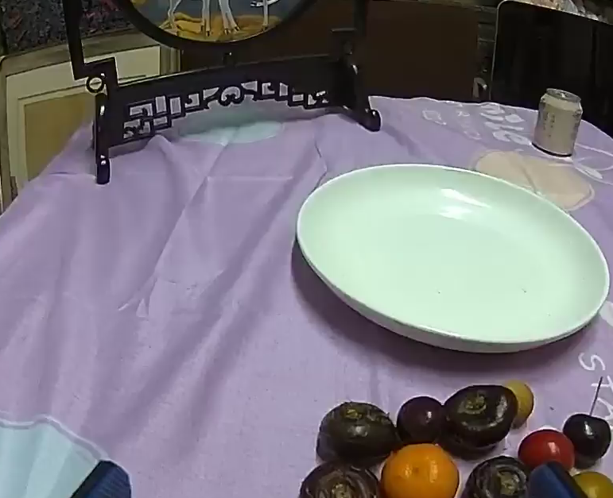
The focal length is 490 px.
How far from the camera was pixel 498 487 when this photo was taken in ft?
0.673

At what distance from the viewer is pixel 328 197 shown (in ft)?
1.416

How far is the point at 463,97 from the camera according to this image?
1316 millimetres

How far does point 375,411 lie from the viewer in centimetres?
24.3

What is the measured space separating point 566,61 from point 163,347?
132.6 cm

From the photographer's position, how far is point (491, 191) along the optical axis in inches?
18.29

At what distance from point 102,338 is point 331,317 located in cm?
16.3

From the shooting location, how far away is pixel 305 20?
4.090ft

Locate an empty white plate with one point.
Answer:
(566, 314)

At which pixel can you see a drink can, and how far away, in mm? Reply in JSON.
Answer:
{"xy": [558, 121], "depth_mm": 615}

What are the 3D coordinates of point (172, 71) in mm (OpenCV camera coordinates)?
(-366, -500, 1257)

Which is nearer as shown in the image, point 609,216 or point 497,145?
point 609,216

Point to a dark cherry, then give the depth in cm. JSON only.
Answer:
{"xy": [587, 434], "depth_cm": 22.5}

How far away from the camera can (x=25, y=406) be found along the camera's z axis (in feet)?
0.863

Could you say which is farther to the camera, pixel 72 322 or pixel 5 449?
pixel 72 322

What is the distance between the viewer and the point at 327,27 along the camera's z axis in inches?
49.25

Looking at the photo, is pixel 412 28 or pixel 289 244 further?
pixel 412 28

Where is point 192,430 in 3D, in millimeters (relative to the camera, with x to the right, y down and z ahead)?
(-65, 99, 254)

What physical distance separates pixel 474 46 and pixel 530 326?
1.159 meters

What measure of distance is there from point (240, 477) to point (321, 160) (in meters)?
0.406
